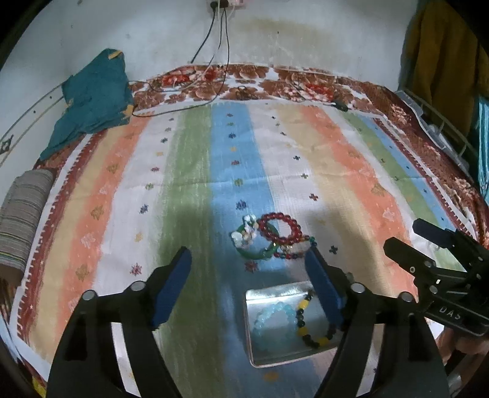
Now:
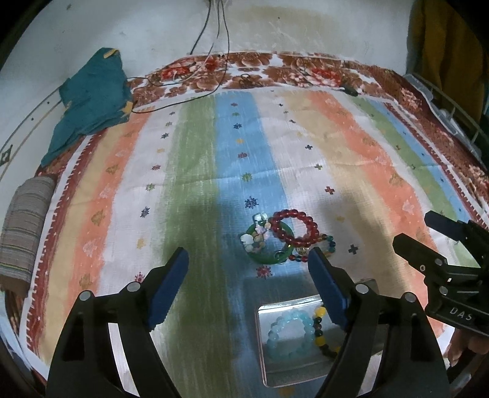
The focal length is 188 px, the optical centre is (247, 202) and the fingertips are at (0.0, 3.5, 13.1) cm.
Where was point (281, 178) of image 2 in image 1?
[269, 184]
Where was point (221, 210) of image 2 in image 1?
[214, 210]
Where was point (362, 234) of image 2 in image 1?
[342, 236]
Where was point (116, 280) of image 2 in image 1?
[113, 270]
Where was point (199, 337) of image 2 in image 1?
[190, 326]
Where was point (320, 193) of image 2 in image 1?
[304, 200]
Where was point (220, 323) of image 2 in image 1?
[210, 311]
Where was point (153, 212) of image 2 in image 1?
[151, 210]
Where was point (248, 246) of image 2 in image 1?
[238, 242]
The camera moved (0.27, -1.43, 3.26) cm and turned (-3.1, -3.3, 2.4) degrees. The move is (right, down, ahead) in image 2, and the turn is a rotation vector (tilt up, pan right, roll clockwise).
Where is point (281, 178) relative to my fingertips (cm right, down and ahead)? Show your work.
In image 1: (269, 184)
Lens distortion: small
With the camera's turn undone = (269, 184) rotated by (3.1, 3.3, -2.4) degrees = (279, 172)
Parallax in y = 172 - 178 = -6 px, too small to triangulate
Depth ≈ 33.9 cm
Right of the camera = (x - centre x) × depth / focal length = (281 - 247) × 33.9 / 188 = 6.1 cm
Down from the camera = (y - centre y) × depth / focal length = (178 - 202) × 33.9 / 188 = -4.3 cm
Offset = (right, down, depth) - fingertips = (6.1, -4.3, 33.9) - (0.0, 3.5, 13.1) = (6.1, -7.8, 20.8) cm
Between the fingers? no
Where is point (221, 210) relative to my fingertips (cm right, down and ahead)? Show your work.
In image 1: (214, 210)
Lens distortion: small
With the camera's turn undone = (214, 210) rotated by (3.1, 3.3, -2.4) degrees = (225, 201)
Parallax in y = 201 - 210 = -9 px, too small to triangulate
Depth ≈ 30.6 cm
Right of the camera = (x - centre x) × depth / focal length = (221 - 247) × 30.6 / 188 = -4.2 cm
Down from the camera = (y - centre y) × depth / focal length = (210 - 202) × 30.6 / 188 = 1.3 cm
Offset = (right, down, depth) - fingertips = (-4.2, 1.3, 30.6) - (0.0, 3.5, 13.1) = (-4.2, -2.2, 17.5) cm
Between the fingers? no
